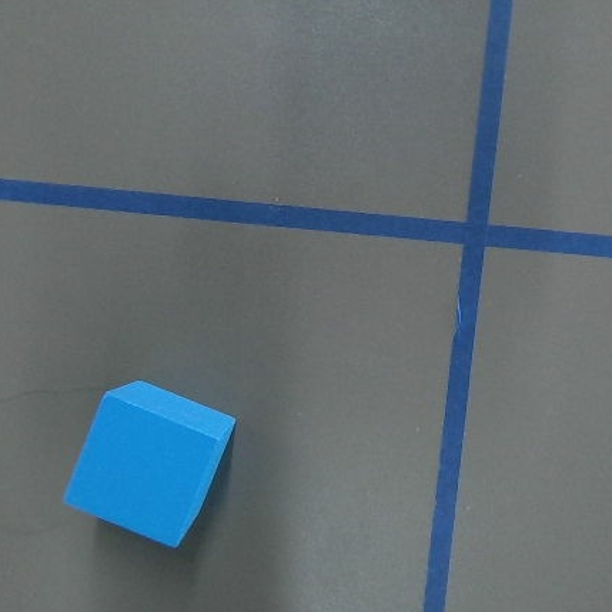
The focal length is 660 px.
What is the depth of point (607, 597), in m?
0.317
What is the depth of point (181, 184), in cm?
31.3
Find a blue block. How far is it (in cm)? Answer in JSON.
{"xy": [156, 445], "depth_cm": 26.5}
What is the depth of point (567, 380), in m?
0.313
